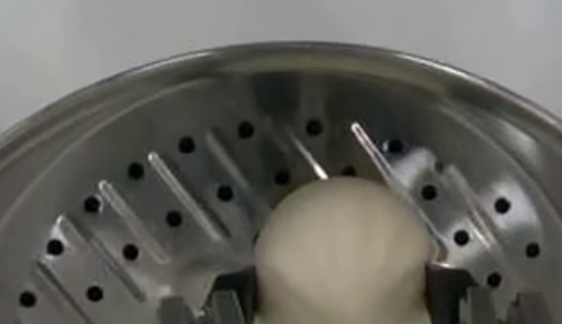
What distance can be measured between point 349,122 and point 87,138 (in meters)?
0.106

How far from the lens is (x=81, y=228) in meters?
0.245

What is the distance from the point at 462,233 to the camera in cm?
25.2

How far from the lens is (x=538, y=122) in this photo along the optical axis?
0.169 metres

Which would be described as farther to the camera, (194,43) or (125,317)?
(194,43)

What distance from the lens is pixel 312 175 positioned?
24.4 centimetres

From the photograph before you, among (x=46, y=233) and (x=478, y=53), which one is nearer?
(x=46, y=233)

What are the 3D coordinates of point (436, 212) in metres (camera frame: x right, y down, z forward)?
(0.067, 0.022, 0.247)

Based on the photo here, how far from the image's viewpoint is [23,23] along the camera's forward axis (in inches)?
14.66

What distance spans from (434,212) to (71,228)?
15.2cm

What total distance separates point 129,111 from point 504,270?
0.173 m

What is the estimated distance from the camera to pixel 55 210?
243 millimetres

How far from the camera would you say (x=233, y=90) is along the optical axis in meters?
0.236

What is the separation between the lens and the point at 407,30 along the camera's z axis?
38.6cm

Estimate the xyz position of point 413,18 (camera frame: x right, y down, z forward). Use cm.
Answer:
(9.0, -9.7, 38.5)

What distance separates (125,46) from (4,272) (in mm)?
177

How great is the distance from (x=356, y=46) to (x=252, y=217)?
0.102 m

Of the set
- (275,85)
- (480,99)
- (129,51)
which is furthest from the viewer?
(129,51)

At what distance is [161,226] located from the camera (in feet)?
0.805

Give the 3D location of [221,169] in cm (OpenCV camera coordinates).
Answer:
(-2.4, 0.3, 24.2)

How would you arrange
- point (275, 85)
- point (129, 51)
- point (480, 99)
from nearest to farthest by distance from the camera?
point (480, 99)
point (275, 85)
point (129, 51)

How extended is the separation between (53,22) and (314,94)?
216 mm

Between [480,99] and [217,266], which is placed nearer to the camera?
[480,99]
